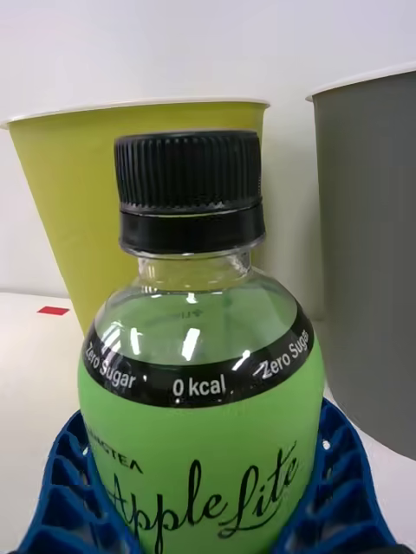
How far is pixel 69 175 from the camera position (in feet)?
0.666

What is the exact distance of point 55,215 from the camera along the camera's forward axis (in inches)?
9.07

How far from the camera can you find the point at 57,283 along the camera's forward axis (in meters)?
0.507

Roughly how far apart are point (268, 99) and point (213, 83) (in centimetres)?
5.6

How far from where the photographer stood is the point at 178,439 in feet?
0.279

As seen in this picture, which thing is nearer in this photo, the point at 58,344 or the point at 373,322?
the point at 373,322

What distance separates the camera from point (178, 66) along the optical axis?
12.99 inches

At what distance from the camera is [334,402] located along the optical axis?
27.8cm

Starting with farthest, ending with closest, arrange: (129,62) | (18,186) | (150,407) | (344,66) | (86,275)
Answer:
1. (18,186)
2. (129,62)
3. (344,66)
4. (86,275)
5. (150,407)

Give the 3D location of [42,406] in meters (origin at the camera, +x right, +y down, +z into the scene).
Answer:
(-0.146, 0.114, 0.298)

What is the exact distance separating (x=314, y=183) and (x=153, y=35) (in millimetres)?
213

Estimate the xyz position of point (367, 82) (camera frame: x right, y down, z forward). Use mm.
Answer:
(74, -90, 155)

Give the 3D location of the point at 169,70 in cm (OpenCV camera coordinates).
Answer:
(-3.7, -20.6, 33.4)

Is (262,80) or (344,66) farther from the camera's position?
(262,80)

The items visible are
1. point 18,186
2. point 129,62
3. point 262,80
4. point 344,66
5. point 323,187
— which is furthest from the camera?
point 18,186

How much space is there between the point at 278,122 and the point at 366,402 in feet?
0.851

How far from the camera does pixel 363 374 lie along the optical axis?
9.11 inches

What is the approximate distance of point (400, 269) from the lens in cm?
17.9

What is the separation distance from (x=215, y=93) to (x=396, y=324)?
0.269m

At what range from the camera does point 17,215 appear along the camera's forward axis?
469 millimetres

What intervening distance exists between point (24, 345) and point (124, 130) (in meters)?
0.309

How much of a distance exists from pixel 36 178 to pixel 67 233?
3.9cm

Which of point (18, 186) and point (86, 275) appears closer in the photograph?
point (86, 275)
